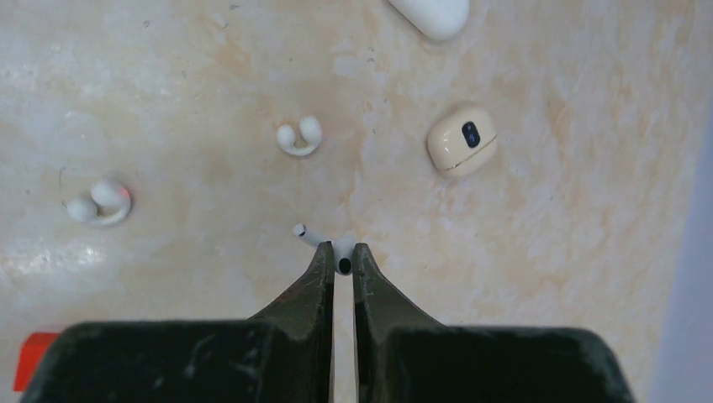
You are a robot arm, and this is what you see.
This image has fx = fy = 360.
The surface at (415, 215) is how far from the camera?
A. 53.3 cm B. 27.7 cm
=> B.
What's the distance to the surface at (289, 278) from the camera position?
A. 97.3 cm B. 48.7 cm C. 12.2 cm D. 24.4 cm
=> D.
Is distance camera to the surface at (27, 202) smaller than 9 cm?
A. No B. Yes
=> A.
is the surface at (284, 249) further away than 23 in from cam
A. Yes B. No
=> B.
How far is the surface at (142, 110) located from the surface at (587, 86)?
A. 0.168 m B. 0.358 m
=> B.
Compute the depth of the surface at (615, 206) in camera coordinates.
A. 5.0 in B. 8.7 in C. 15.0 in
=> C.
